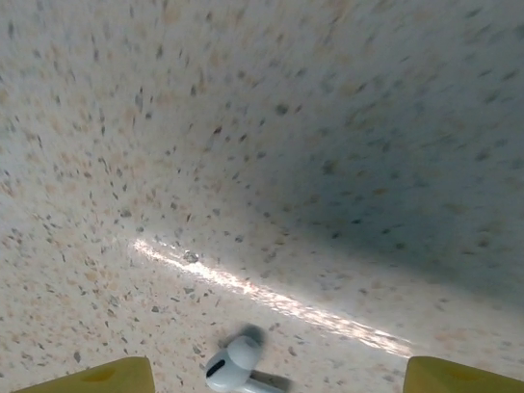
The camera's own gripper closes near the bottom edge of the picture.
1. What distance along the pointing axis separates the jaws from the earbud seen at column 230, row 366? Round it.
3 centimeters
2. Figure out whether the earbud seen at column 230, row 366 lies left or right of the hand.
left
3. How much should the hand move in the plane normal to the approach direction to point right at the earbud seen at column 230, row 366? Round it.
2 centimeters left / 3 centimeters down
